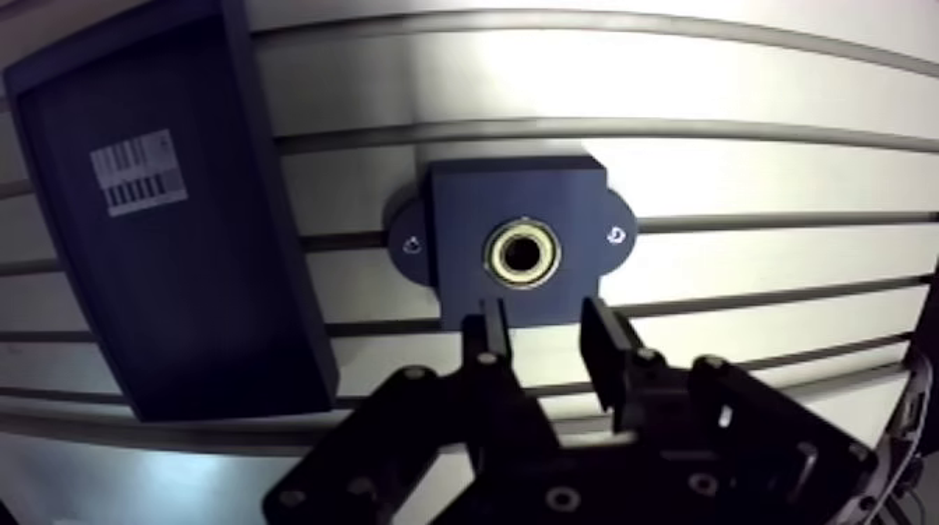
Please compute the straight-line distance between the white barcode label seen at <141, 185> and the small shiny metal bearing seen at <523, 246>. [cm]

18.6 cm

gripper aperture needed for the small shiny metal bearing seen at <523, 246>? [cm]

3.3 cm

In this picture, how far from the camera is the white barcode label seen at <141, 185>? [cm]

23.0 cm

